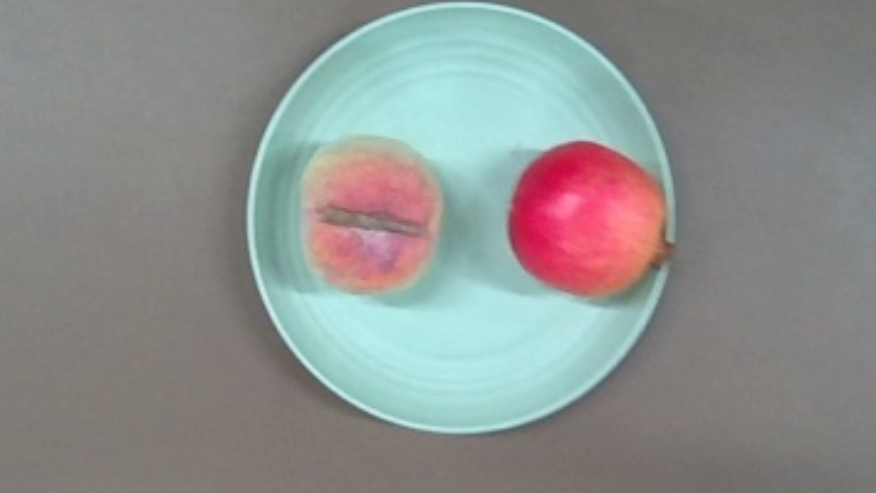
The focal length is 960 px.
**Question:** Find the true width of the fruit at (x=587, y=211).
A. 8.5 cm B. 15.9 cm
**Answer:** A. 8.5 cm

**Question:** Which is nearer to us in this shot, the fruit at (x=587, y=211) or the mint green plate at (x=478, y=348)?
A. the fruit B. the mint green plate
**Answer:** A. the fruit

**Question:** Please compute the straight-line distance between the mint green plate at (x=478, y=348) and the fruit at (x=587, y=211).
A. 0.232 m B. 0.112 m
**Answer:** B. 0.112 m

